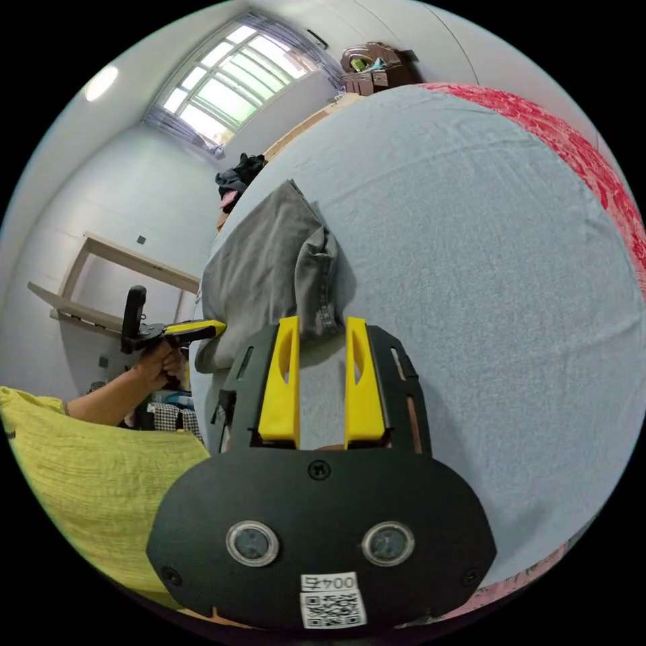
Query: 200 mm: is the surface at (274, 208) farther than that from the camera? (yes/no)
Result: Yes
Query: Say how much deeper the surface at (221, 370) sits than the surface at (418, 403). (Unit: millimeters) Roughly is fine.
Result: 244 mm farther.
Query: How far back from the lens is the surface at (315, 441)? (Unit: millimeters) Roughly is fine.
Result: 170 mm from the camera.
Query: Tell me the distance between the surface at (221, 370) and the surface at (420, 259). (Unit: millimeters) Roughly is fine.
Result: Somewhere around 350 mm.
